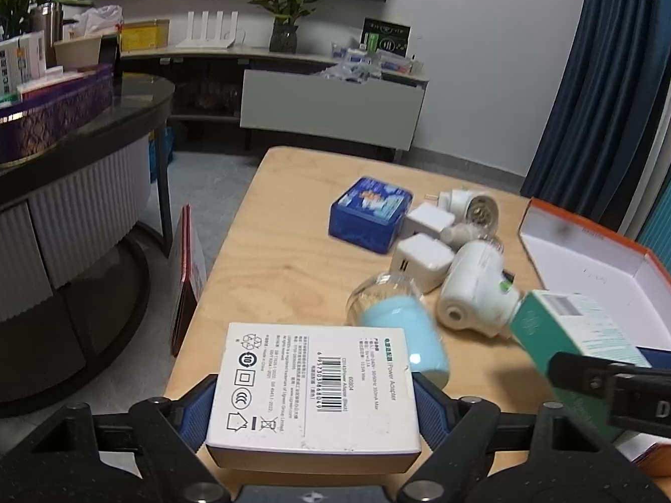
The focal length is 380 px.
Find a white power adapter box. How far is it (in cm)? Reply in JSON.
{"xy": [315, 384], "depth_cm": 12.9}
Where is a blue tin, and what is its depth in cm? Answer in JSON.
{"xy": [369, 214], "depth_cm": 31.0}
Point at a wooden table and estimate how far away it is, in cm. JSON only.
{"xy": [277, 234], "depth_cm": 32.5}
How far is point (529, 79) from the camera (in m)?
1.324
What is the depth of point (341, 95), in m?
1.090
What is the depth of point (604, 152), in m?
1.006
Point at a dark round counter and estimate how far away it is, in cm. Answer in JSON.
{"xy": [41, 164], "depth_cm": 28.2}
